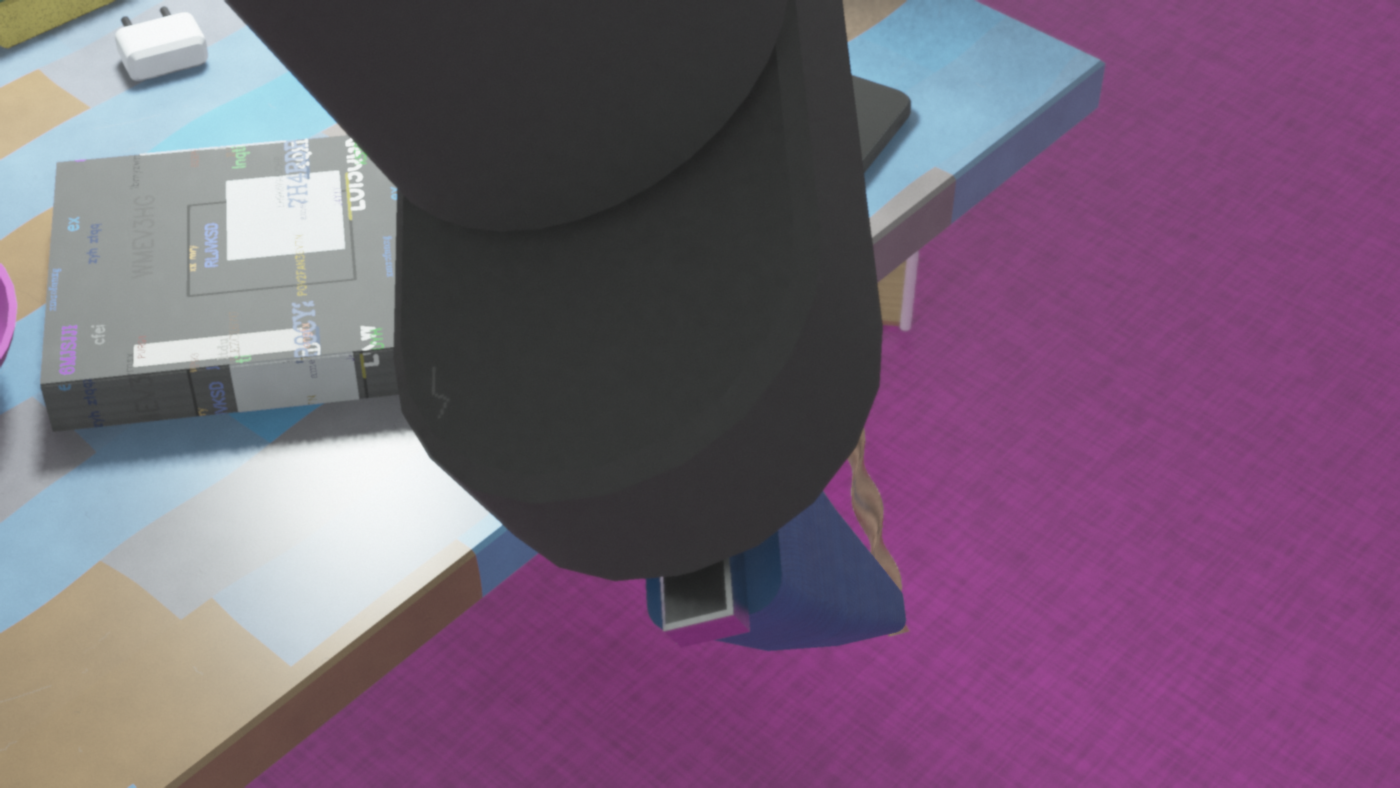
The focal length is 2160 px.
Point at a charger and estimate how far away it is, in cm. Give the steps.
Pixel: (161, 45)
Endpoints: (118, 52), (200, 31)
Size in the image = sqrt((200 - 118)^2 + (52 - 31)^2) = 85 px
Real size: about 3.8 cm
Depth = focal length * real size / size in the image = 2160 * 3.8 / 85 = 96.6 cm
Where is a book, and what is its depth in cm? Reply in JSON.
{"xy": [218, 283], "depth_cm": 87.2}
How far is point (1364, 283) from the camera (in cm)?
234.9
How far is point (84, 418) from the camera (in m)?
0.844
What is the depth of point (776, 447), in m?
0.230
